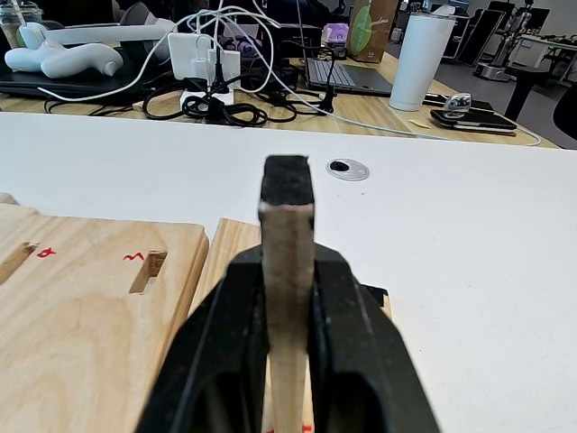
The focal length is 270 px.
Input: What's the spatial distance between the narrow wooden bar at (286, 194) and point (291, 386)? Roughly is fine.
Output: 66 mm.
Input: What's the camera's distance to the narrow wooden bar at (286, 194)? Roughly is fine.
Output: 66 mm.
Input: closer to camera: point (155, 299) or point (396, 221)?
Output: Point (155, 299).
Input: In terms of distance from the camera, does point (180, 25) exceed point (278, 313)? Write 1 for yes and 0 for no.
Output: 1
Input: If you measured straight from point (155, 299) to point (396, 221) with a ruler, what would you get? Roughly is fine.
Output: 235 mm.
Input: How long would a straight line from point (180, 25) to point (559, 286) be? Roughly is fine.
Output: 713 mm.
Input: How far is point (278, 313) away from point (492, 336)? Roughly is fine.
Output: 197 mm.
